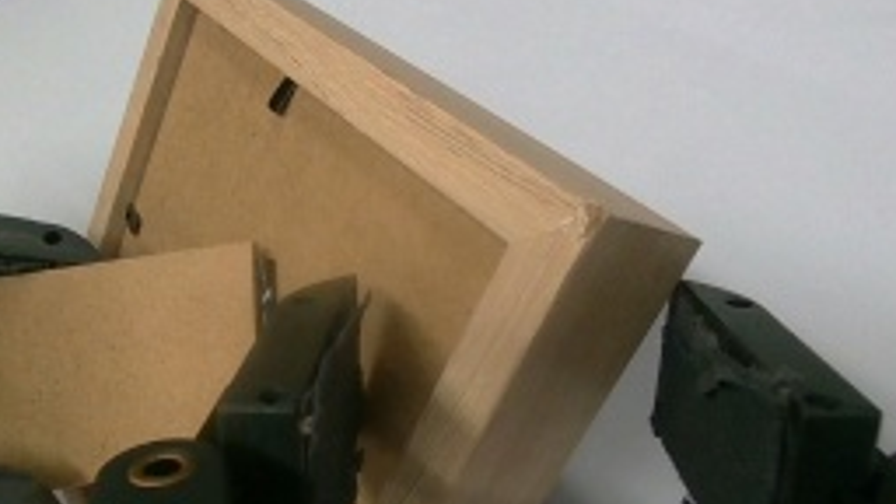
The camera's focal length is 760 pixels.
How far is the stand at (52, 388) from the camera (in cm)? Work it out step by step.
True span ~ 3.6 cm
Endpoints: (35, 276), (67, 483)
Span in the image = sqrt((67 - 35)**2 + (483 - 276)**2) = 209 px
Distance from the camera = focal length * true span / span in the image = 760 * 3.6 / 209 = 13.1 cm
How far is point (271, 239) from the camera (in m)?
0.125
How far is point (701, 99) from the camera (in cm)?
20.5
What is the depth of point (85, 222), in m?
0.271
